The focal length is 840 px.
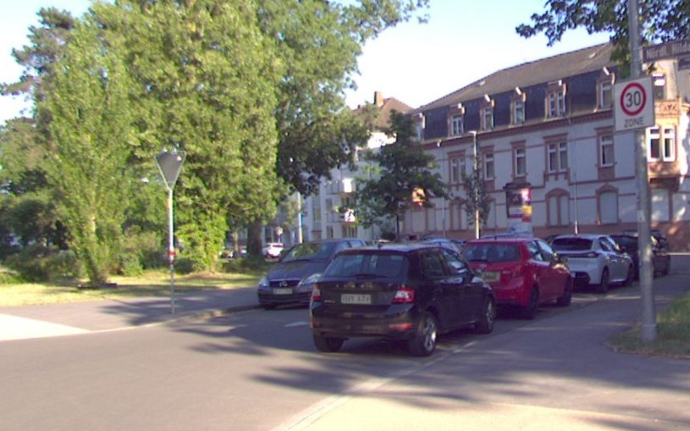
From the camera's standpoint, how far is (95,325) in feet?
58.9

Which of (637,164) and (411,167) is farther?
(637,164)

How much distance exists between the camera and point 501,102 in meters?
64.1

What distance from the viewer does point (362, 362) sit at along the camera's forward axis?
34.8ft

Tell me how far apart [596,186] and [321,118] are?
19055 millimetres

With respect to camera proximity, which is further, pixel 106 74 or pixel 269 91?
pixel 269 91

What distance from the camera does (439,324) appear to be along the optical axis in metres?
11.6

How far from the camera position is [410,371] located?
9.52m

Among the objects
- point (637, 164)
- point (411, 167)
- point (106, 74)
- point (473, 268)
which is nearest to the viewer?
point (473, 268)

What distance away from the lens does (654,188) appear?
51.9 meters

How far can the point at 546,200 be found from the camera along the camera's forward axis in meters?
59.6

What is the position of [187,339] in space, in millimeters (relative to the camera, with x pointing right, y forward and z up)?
(-2364, 13619, -1866)

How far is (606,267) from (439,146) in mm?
50601

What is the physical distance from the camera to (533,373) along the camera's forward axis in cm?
824

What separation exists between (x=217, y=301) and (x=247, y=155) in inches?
531

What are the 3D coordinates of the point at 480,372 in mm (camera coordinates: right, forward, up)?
(1425, 8749, -1602)

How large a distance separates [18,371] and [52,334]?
20.8 feet

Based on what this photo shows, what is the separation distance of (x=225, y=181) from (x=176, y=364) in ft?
78.8

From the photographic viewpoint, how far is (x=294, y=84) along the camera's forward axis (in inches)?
2050

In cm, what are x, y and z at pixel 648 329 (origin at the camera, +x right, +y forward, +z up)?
(383, 1017, -140)

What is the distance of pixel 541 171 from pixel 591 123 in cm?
586

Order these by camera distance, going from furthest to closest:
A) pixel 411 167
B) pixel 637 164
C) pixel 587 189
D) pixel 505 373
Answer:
pixel 587 189 > pixel 637 164 > pixel 411 167 > pixel 505 373

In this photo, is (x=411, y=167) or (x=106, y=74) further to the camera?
(x=411, y=167)
